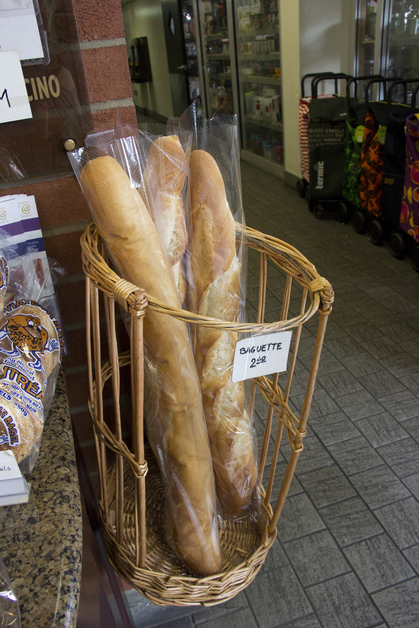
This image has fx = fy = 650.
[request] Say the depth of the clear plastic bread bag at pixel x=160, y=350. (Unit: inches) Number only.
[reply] 31.0
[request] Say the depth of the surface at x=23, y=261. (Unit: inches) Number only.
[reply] 33.5
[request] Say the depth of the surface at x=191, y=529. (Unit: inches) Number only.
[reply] 33.2
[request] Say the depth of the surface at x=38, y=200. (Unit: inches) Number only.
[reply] 36.1
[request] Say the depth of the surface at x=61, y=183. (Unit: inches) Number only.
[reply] 36.1
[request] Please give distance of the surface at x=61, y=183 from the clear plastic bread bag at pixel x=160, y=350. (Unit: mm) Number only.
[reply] 303
